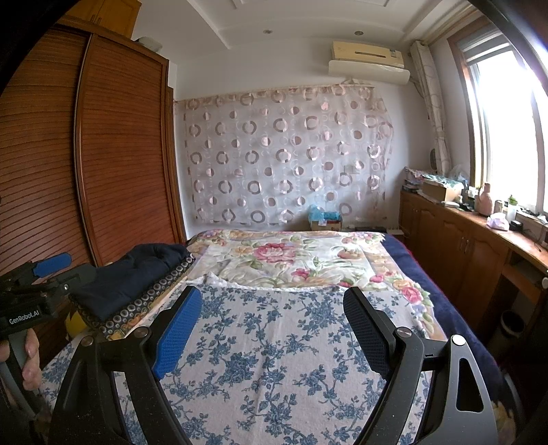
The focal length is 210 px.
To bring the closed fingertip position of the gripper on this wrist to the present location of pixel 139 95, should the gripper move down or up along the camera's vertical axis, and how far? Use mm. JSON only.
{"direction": "up", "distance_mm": 844}

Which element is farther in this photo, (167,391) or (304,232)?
(304,232)

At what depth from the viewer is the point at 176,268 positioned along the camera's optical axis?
45.0cm

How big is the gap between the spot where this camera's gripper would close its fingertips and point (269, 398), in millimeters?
198

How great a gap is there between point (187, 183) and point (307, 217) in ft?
4.534

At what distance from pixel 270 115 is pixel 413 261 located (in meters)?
1.772

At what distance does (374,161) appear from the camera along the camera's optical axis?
6.111 feet

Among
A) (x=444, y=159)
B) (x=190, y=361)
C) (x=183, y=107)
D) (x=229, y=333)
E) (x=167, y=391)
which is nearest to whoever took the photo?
(x=167, y=391)

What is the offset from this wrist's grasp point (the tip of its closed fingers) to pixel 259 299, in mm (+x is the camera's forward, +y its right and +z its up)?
(301, -30, -100)

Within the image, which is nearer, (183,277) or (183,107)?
(183,277)

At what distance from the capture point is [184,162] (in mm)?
2140

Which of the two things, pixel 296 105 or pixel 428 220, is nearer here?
pixel 428 220

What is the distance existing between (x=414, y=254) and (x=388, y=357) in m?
2.053

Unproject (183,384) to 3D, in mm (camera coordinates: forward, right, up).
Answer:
(228, -129, -217)

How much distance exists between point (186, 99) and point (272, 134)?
3.617ft

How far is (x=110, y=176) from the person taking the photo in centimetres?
77.3

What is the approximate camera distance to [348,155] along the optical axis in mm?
1892

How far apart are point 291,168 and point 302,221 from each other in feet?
1.826

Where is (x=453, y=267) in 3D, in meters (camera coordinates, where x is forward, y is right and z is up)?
(1.062, 1.258, -0.230)

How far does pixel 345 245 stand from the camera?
1288 mm

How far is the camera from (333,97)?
1.711 metres

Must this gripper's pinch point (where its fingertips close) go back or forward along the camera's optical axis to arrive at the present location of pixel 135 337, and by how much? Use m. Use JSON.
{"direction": "back", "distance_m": 0.061}

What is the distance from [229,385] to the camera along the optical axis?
23.6cm

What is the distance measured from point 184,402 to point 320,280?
82.0 centimetres

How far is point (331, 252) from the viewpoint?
4.009 ft

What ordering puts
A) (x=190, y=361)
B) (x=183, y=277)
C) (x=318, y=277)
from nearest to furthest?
(x=190, y=361) < (x=183, y=277) < (x=318, y=277)

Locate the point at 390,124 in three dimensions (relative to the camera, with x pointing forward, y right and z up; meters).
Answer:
(1.713, 1.198, 1.118)
